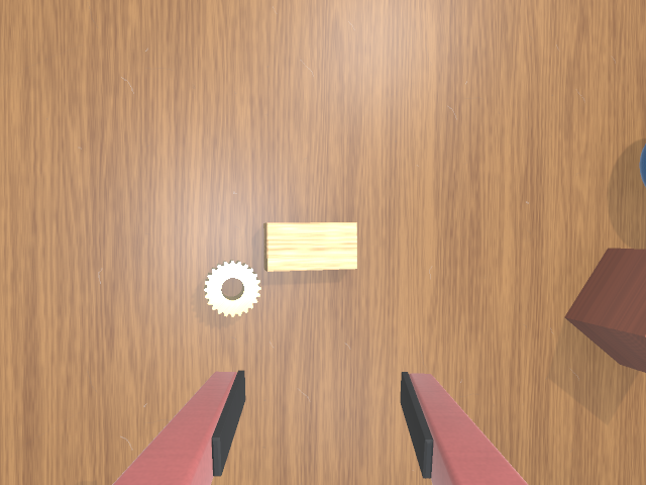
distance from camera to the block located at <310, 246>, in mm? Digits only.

244

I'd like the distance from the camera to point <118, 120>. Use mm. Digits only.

234

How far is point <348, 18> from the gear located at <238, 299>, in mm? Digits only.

171

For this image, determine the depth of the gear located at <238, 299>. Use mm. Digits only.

236

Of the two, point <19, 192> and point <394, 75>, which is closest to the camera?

point <19, 192>

